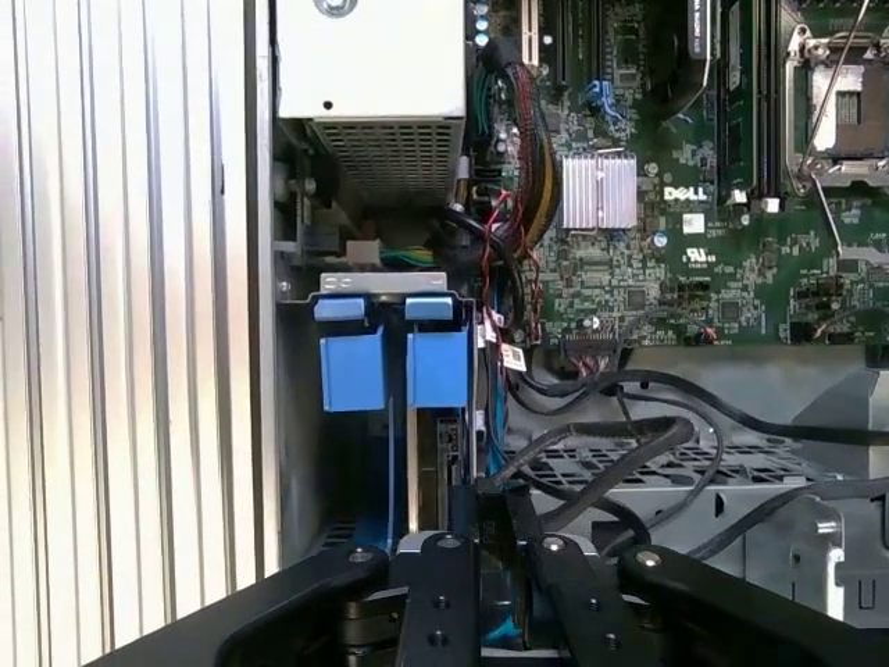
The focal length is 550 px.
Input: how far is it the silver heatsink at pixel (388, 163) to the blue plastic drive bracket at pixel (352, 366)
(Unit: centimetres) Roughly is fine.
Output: About 9 cm.
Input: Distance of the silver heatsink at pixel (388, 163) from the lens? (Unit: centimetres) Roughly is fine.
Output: About 23 cm.
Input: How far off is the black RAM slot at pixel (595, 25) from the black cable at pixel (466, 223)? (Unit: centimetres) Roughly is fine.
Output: About 17 cm.
